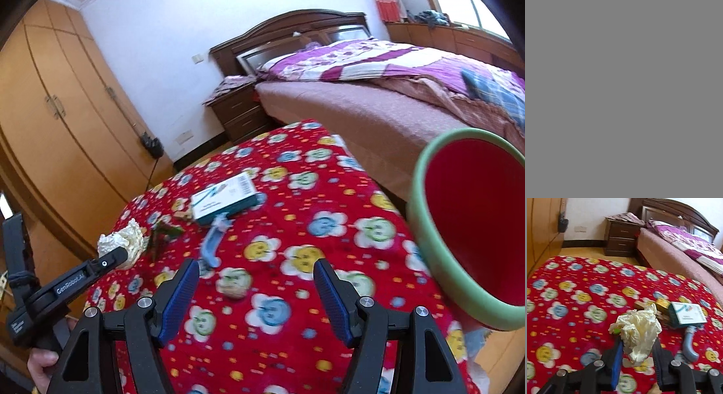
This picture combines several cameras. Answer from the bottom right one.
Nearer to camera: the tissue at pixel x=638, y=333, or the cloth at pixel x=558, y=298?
The tissue sits closer.

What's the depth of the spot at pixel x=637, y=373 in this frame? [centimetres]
15.4cm, roughly.

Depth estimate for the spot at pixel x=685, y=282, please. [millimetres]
About 388mm from the camera.

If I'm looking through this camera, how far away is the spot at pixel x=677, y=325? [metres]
The depth is 0.209m.

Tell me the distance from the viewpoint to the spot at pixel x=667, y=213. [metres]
About 1.667m.

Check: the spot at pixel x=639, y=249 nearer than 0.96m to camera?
No

